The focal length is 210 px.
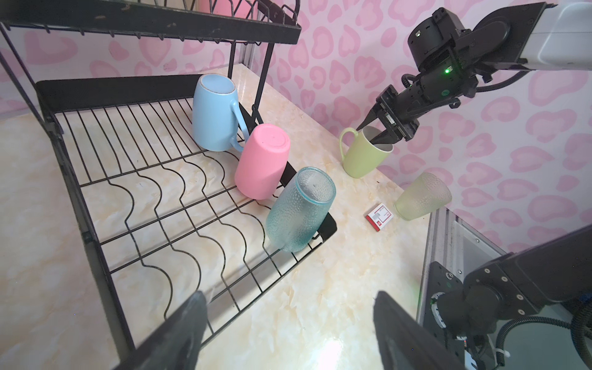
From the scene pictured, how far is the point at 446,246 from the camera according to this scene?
1.658 feet

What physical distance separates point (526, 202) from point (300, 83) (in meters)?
0.67

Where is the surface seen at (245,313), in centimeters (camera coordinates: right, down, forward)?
(-5.9, 16.5, 28.3)

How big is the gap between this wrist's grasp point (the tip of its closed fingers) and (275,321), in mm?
234

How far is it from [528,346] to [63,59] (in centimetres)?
98.5

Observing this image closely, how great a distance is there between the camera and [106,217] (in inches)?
10.68

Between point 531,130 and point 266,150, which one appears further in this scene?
point 531,130

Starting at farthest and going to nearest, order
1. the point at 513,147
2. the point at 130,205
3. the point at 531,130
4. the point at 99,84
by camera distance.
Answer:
the point at 513,147, the point at 531,130, the point at 99,84, the point at 130,205

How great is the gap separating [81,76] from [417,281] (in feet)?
2.47

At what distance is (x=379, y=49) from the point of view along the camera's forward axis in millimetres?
511

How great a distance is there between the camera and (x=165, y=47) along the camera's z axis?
0.49 metres

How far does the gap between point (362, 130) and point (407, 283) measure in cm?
30.8

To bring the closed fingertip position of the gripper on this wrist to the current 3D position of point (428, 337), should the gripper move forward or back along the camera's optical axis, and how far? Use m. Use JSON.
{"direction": "back", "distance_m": 0.029}

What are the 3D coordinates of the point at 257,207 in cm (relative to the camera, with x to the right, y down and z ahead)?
(-5.4, 3.7, 35.9)

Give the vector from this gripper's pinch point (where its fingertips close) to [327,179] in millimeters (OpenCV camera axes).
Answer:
(53, -57, 189)

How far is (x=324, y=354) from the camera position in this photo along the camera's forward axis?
0.29 m

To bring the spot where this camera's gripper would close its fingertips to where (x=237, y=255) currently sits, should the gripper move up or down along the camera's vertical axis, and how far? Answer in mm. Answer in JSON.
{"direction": "down", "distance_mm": 46}

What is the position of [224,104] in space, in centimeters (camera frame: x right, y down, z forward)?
(-10.5, -12.1, 33.2)

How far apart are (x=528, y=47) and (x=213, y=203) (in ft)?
1.48

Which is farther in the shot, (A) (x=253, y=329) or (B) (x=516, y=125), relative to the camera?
(B) (x=516, y=125)

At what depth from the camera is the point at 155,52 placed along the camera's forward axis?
0.48 m

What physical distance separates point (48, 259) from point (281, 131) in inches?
12.90

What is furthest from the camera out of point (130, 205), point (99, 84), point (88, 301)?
point (99, 84)

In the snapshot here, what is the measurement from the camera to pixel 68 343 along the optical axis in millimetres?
213

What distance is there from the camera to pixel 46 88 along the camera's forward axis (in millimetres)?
302

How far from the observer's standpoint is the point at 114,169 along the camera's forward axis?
311 millimetres

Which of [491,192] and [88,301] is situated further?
[491,192]
